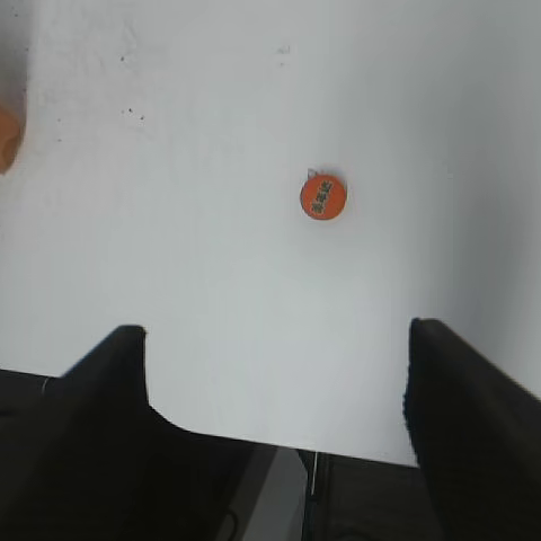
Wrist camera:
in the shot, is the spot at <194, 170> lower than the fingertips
no
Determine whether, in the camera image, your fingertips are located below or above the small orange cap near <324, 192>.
below
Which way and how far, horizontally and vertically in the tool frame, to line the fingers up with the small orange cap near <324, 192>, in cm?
right 3.4 centimeters, then down 3.8 centimeters
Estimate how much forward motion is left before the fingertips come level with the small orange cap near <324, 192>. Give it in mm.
234 millimeters
